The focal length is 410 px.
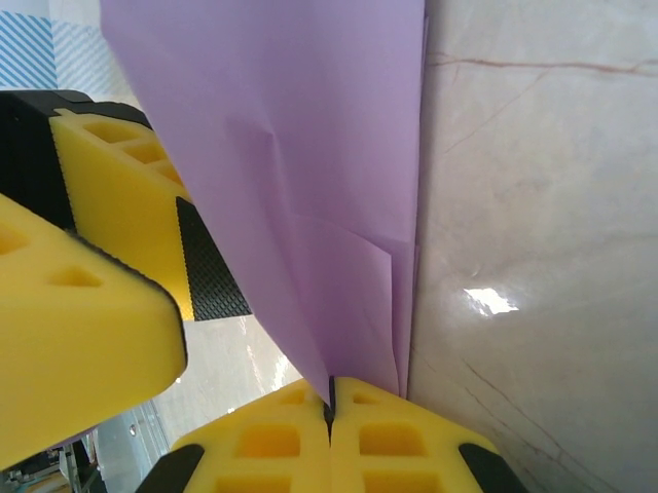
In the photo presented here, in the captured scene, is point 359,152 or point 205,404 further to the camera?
point 205,404

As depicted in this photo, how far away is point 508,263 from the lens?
0.061m

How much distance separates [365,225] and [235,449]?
4.6cm

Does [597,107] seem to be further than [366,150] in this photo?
No

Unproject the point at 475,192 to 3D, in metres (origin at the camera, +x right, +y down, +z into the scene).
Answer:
(0.024, -0.009, 0.064)

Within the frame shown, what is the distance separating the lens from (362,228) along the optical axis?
0.080 metres

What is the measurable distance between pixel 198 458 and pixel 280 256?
0.039 meters

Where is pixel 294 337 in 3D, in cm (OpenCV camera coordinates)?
(-0.6, 1.7, 7.8)

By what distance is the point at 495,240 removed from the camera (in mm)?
62

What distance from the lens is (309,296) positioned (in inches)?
3.42

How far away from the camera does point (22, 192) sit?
10.5 cm

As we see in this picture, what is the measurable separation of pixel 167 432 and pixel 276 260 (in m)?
0.245

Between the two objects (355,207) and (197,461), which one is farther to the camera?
(355,207)

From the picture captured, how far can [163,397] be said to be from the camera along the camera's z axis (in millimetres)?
261

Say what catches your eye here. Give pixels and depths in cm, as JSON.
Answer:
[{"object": "sheet", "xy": [309, 154], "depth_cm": 8.3}]

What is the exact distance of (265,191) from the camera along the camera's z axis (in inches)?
3.25

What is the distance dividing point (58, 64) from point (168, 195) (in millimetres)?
517

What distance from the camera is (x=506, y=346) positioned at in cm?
6.3
